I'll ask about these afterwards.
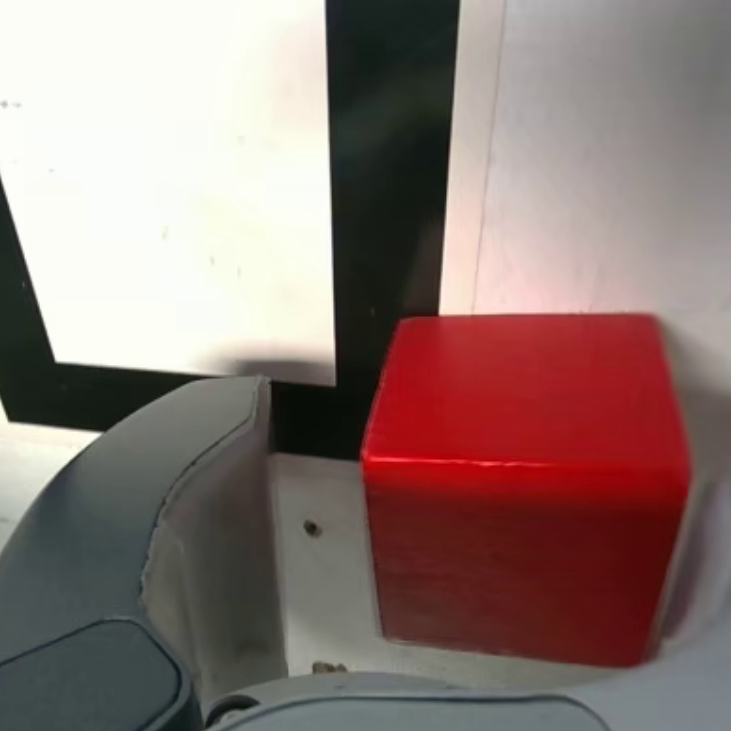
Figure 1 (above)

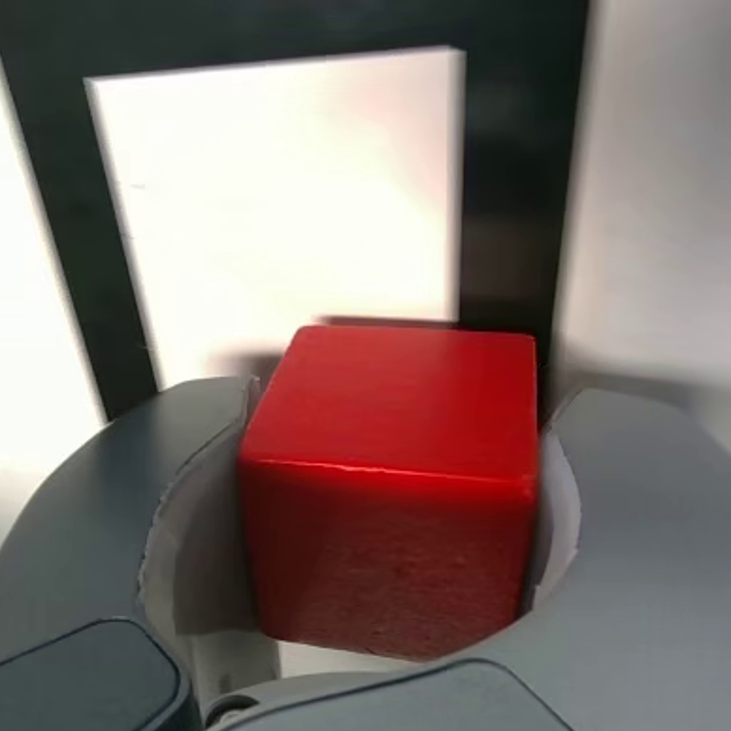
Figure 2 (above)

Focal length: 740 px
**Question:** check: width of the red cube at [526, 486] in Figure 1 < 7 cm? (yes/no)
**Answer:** Yes.

